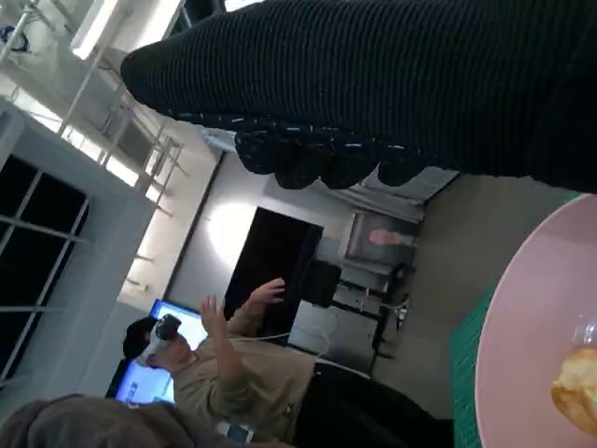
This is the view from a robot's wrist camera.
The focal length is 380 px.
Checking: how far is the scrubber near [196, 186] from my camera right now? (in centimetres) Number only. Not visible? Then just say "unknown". unknown
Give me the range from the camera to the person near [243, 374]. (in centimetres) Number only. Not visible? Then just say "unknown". 112.6
